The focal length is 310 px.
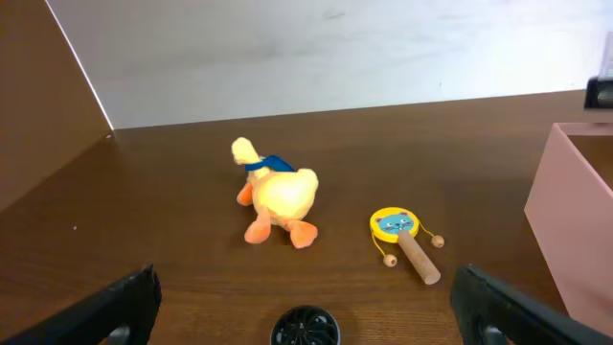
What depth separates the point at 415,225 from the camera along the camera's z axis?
0.321 metres

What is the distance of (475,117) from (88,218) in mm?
616

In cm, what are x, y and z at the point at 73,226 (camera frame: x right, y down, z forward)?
(-32.2, 7.3, 42.2)

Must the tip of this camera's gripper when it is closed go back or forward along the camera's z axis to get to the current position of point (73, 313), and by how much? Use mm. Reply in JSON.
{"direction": "back", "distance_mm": 30}

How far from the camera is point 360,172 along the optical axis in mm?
433

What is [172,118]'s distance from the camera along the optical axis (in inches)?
26.76

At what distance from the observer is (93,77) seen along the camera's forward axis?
2.130 feet

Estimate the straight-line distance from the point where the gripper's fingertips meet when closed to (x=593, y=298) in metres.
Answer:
0.220

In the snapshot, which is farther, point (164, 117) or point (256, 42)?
point (164, 117)

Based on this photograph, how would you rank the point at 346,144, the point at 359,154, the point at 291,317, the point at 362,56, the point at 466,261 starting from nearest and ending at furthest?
the point at 291,317, the point at 466,261, the point at 359,154, the point at 346,144, the point at 362,56

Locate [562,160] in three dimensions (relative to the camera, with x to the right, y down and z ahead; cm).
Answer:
(20.0, -1.0, 24.1)

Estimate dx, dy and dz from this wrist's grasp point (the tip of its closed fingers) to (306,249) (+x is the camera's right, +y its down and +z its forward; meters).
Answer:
(-0.001, 0.047, 0.235)

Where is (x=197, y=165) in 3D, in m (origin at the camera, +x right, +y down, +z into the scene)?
(-0.183, -0.013, 0.516)

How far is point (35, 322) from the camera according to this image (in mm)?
299

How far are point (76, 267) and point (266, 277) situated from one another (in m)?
0.231

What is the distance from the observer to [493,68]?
21.51 inches

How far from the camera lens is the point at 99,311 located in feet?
0.226

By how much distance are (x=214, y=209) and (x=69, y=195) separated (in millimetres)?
270

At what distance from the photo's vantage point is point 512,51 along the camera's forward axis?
52.7 centimetres

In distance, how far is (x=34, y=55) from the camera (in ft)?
1.790

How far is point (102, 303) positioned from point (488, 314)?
0.306 ft

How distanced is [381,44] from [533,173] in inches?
12.61

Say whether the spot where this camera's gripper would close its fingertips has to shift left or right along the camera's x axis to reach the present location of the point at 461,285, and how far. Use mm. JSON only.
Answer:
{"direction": "right", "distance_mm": 46}

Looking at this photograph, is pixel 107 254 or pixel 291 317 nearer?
pixel 291 317

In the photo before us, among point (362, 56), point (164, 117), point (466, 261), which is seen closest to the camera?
point (466, 261)

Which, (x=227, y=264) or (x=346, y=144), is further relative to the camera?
(x=346, y=144)

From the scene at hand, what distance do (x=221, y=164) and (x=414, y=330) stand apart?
37.3 cm
